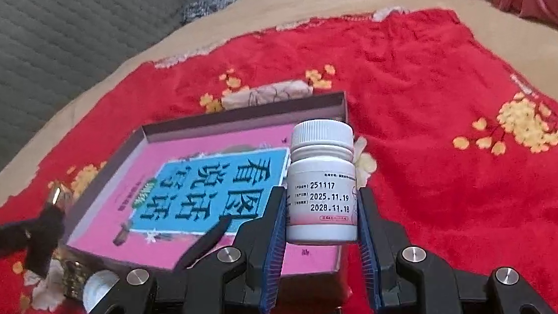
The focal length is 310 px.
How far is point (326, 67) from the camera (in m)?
0.474
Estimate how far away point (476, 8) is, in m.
0.665
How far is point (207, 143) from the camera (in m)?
0.366
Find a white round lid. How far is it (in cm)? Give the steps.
Position in the image: (317, 131)
Edges: (292, 134), (353, 135)
Size in pixels = √((353 − 292)² + (135 − 134)²) = 61 px
Real size ≈ 2.4 cm
Depth = focal length × real size ÷ size in pixels = 310 × 2.4 ÷ 61 = 12.2 cm
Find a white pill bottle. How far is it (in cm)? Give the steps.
Position in the image: (323, 187)
Edges: (321, 119), (321, 244)
Size in pixels = 244 − 119 = 125 px
Real size ≈ 4.6 cm
Depth = focal length × real size ÷ size in pixels = 310 × 4.6 ÷ 125 = 11.4 cm
